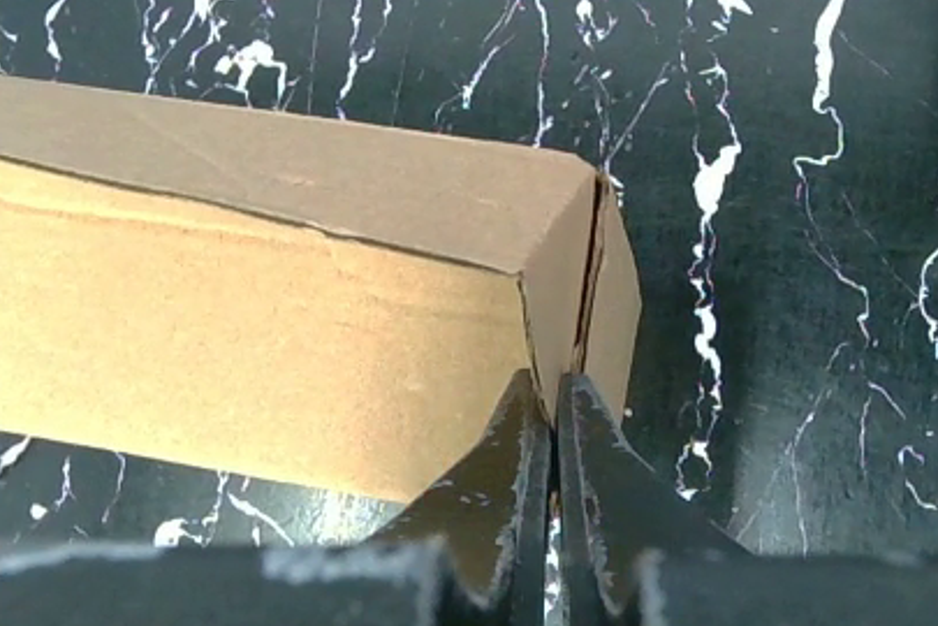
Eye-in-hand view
> How far is the paper box at column 272, row 295 displaced sideways from the gripper fingers?
45 millimetres left.
> How much reach is still needed along the approach axis to get level with the paper box at column 272, row 295?
11 millimetres.
